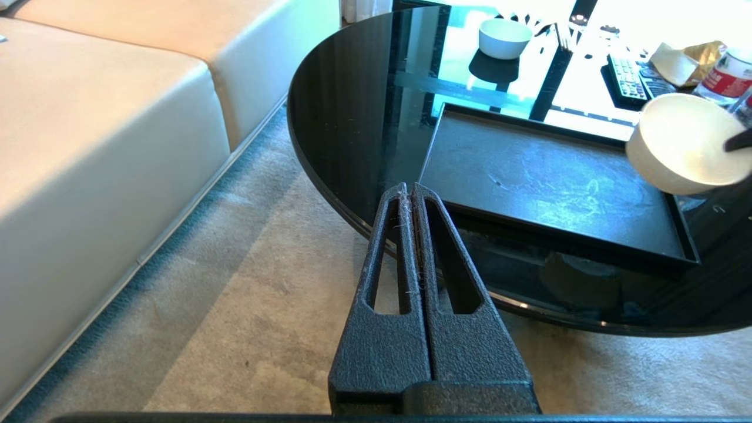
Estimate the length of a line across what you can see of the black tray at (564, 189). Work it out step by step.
Physical size: about 35.5 cm
Opposite edges: (426, 156), (683, 218)
Size in pixels = sqrt((683 - 426)^2 + (218 - 156)^2) = 264 px
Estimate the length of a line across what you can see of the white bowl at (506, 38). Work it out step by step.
Physical size: about 10.6 cm
Opposite edges: (478, 36), (529, 41)
Size in pixels = sqrt((529 - 478)^2 + (41 - 36)^2) = 51 px
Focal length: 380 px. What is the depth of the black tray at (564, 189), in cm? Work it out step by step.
Depth = focal length * physical size / size in pixels = 380 * 35.5 / 264 = 51.1 cm
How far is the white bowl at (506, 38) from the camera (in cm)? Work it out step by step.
Depth = focal length * physical size / size in pixels = 380 * 10.6 / 51 = 79.0 cm
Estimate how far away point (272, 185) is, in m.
1.155
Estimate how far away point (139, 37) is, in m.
0.868
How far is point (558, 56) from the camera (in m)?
0.867
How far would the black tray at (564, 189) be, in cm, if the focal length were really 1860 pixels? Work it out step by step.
Depth = focal length * physical size / size in pixels = 1860 * 35.5 / 264 = 250.1 cm
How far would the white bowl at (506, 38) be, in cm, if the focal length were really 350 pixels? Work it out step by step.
Depth = focal length * physical size / size in pixels = 350 * 10.6 / 51 = 72.7 cm
